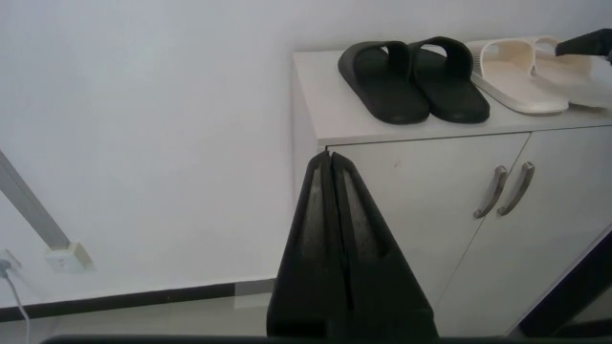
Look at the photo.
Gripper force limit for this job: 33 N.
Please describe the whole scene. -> A white cabinet with two doors and curved metal handles stands against a white wall, with a dark pair and a cream pair of slippers on top. A socket box with a plug and cable is low on the wall at the left, above a dark skirting board. The dark gripper reaches up from the bottom centre of the view.
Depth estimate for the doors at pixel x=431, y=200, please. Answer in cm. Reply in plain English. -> The camera is 35.9cm from the doors at pixel x=431, y=200.
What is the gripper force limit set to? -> 33 N
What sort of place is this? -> Indoors, by a plain white wall.
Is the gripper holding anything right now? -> No, it looks empty.
